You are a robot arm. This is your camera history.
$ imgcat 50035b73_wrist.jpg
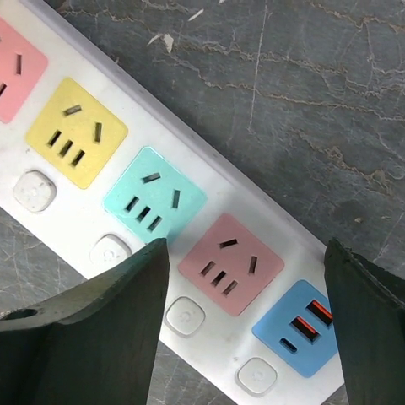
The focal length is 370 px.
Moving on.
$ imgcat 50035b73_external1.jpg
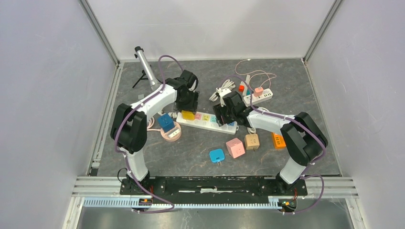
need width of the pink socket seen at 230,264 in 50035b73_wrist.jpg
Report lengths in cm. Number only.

3.3

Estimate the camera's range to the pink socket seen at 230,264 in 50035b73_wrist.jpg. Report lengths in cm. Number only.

15.3

